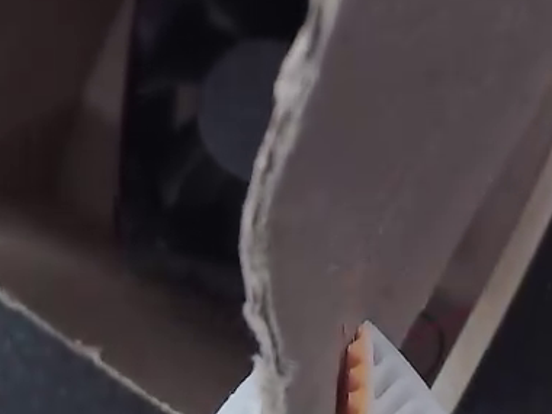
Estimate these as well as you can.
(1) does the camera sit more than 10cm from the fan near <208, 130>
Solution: yes
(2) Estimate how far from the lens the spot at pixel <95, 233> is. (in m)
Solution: Estimated at 0.264m.
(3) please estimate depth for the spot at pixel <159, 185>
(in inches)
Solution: The depth is 10.0in.
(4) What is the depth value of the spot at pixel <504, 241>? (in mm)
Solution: It's roughly 232mm from the lens.
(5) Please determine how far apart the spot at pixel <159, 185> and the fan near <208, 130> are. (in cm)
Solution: The distance is about 2.4cm.
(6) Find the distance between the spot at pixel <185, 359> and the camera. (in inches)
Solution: Roughly 8.1in.
